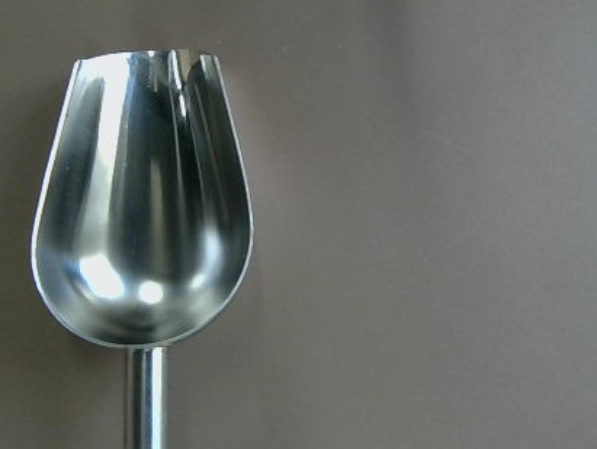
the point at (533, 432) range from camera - 32.5 cm
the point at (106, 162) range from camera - 32.0 cm
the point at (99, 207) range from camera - 31.6 cm
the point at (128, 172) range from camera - 32.1 cm
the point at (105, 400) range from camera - 33.2 cm
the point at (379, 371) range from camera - 32.9 cm
